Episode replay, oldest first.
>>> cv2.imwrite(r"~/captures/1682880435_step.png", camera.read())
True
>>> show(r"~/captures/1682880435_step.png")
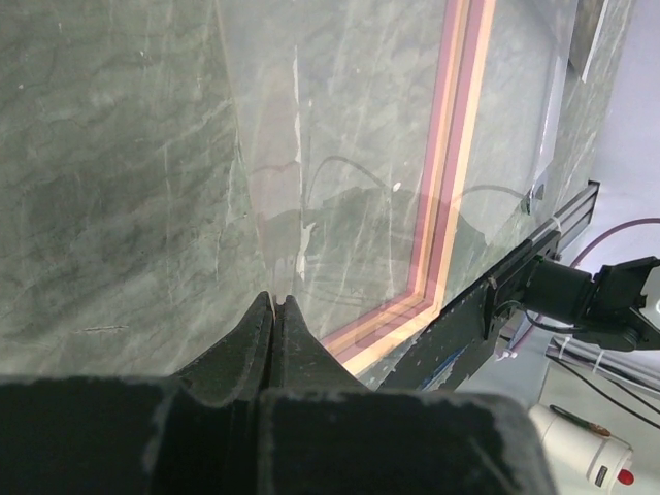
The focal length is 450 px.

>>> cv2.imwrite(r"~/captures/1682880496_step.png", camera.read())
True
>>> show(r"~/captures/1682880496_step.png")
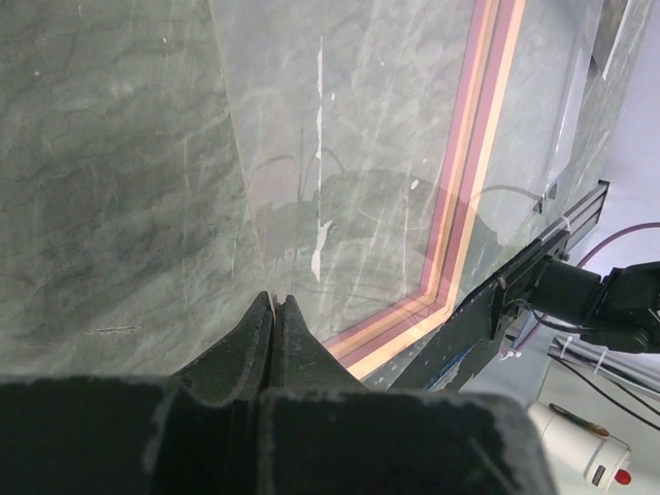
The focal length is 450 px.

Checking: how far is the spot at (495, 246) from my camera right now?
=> It's roughly 16.7 inches from the lens.
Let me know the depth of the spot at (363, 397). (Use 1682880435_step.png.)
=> 1.3 inches, roughly.
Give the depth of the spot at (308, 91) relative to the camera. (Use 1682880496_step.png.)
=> I'd say 7.2 inches.
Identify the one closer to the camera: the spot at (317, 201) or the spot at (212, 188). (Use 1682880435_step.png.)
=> The spot at (212, 188), by the look of it.
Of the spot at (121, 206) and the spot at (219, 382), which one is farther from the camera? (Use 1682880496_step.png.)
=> The more distant is the spot at (121, 206).
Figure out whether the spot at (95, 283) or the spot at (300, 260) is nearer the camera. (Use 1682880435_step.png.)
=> the spot at (95, 283)
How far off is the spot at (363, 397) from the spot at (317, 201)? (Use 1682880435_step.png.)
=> About 7.8 inches apart.
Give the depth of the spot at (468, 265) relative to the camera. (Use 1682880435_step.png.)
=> Maybe 16.2 inches.
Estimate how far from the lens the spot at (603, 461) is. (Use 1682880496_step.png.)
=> It's roughly 30.9 inches from the lens.
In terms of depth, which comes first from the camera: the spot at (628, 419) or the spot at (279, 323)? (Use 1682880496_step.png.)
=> Pretty sure it's the spot at (279, 323).
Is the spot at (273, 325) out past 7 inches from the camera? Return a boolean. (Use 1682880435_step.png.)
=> False
